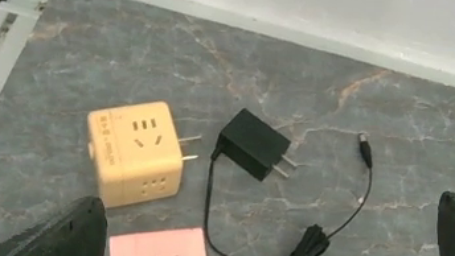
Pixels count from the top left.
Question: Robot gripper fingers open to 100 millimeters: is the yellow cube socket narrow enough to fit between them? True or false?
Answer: true

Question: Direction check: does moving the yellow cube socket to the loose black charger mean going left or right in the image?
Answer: right

